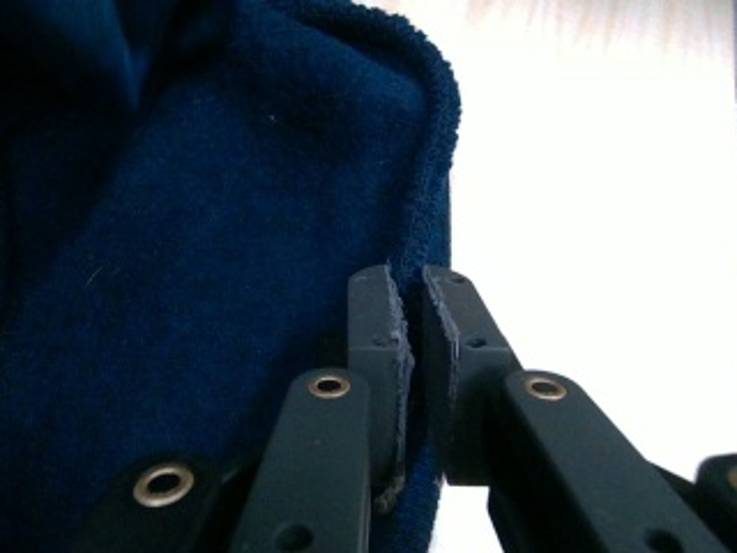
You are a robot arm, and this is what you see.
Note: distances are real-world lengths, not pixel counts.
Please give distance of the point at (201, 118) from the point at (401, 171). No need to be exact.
2 inches

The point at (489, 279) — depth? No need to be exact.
5 inches

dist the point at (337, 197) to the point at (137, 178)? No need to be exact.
2 inches

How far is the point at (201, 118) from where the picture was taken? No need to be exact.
5 inches

